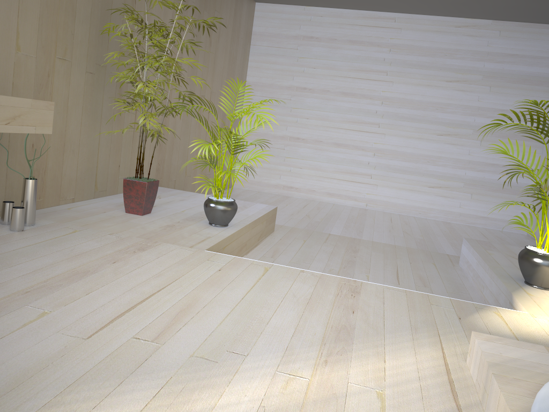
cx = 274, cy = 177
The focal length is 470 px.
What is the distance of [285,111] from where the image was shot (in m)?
7.66

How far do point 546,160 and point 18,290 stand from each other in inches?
268

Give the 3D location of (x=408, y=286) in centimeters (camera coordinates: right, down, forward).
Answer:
(102, 83, 361)

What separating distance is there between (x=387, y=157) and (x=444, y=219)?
49.9 inches

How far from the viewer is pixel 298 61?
24.8ft

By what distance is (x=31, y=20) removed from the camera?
306 centimetres

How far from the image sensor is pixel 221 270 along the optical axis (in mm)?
2545

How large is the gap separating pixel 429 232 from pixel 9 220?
4.84m

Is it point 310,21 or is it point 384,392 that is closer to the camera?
point 384,392

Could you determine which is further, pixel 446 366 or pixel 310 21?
pixel 310 21

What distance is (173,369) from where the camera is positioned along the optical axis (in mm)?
1492

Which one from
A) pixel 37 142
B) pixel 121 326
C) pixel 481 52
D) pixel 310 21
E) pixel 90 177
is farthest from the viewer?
pixel 310 21

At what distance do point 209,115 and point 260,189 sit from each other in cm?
190

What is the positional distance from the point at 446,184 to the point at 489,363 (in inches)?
236

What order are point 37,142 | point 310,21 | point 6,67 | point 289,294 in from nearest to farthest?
point 289,294, point 6,67, point 37,142, point 310,21

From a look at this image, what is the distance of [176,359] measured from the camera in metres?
1.56

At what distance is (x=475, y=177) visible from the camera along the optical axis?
7.09 meters

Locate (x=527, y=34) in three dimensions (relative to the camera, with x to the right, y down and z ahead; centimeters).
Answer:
(362, -205, 680)

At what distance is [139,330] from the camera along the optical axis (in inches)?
67.8

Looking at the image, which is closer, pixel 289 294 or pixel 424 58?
pixel 289 294

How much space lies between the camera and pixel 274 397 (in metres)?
1.41

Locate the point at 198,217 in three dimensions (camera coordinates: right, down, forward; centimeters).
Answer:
(-61, 32, 384)

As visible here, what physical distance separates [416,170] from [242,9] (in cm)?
357
